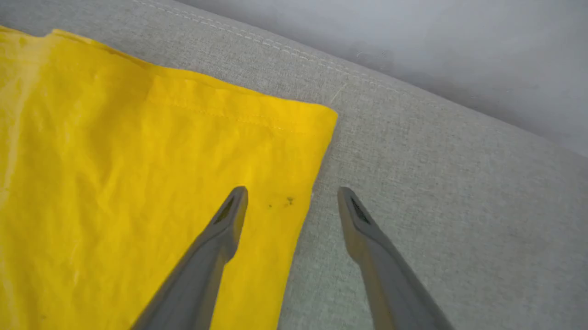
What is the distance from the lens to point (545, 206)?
0.17m

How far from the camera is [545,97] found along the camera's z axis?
228 mm

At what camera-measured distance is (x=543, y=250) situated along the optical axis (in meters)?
0.16

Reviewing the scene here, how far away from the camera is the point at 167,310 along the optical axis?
0.06 meters

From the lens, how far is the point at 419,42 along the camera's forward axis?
0.734ft
